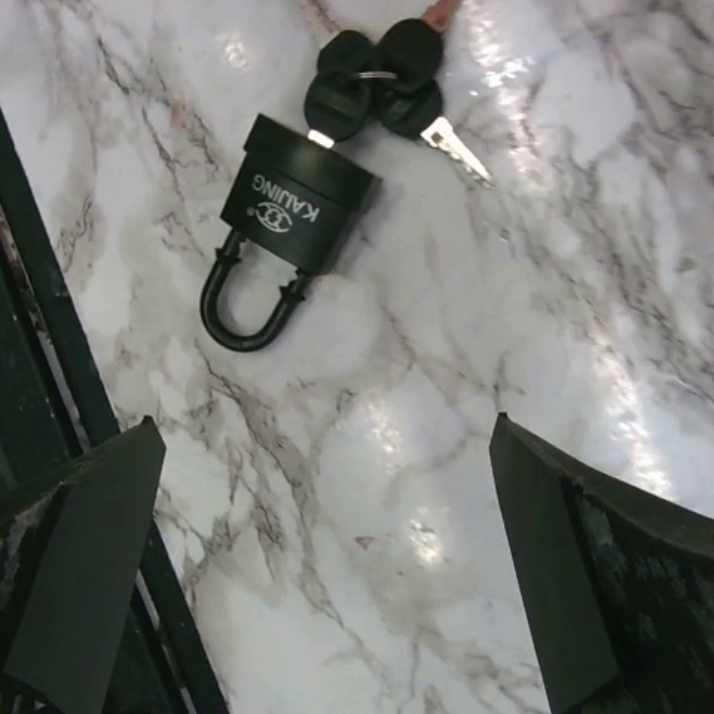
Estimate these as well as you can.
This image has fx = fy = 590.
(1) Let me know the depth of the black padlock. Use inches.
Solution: 9.2
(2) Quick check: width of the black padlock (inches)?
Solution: 1.9
